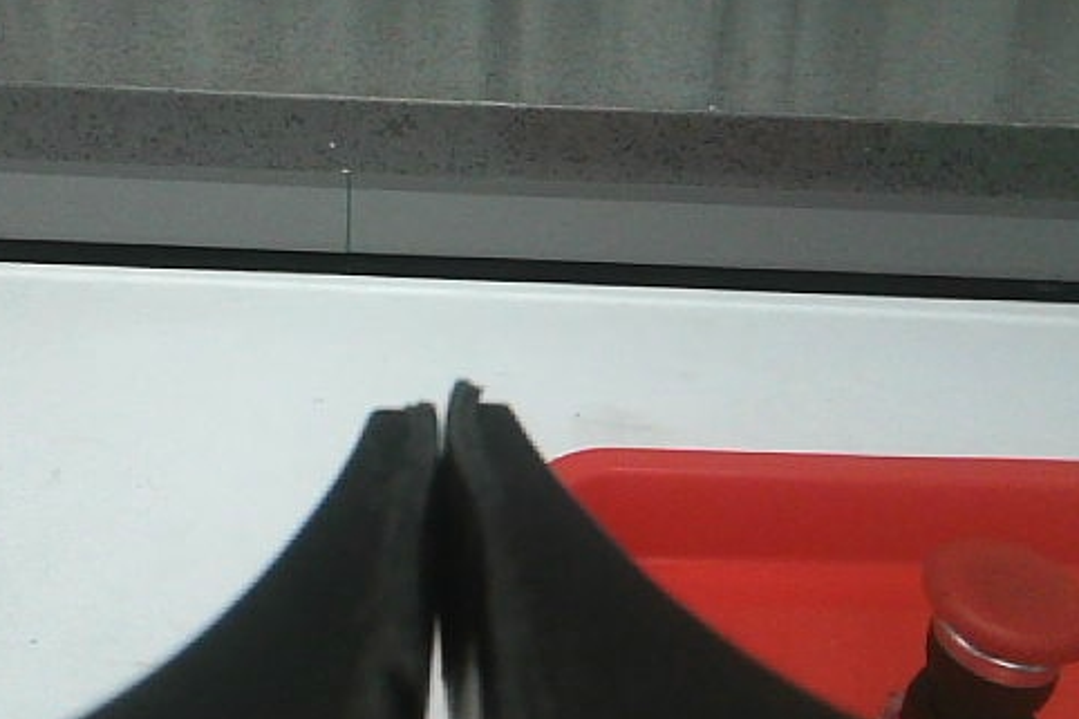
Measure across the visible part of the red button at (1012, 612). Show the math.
Actual size ≈ 3.5 cm
Edge pixels: (1012, 545), (1012, 682)
Apparent size = 682 − 545 = 137 px
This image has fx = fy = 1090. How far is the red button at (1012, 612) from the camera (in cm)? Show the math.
Depth = focal length × actual size ÷ apparent size = 1090 × 3.5 ÷ 137 = 27.8 cm
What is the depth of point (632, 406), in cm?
47.3
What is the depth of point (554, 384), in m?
0.49
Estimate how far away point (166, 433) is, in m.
0.44
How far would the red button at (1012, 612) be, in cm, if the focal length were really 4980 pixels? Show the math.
Depth = focal length × actual size ÷ apparent size = 4980 × 3.5 ÷ 137 = 127.2 cm
